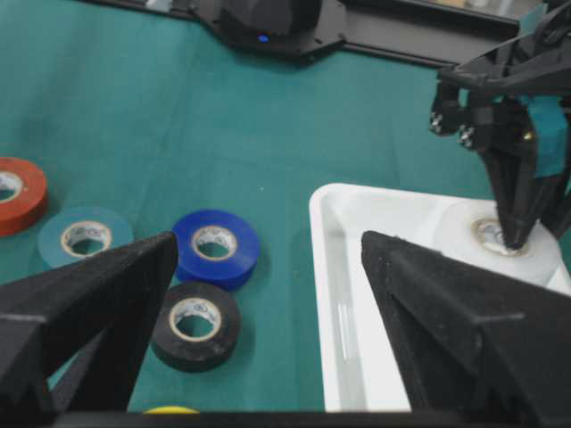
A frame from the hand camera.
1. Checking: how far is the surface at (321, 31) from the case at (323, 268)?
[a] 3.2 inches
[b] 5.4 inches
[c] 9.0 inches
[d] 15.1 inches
d
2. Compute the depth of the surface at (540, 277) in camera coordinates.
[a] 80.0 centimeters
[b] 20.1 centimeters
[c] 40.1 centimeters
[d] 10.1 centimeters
c
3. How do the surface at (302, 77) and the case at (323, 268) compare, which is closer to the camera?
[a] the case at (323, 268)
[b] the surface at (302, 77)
a
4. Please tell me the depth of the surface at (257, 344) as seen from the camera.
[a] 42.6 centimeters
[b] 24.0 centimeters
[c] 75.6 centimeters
a
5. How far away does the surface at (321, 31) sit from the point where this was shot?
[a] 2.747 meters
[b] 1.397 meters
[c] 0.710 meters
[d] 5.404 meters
c
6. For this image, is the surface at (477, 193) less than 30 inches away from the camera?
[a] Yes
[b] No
a
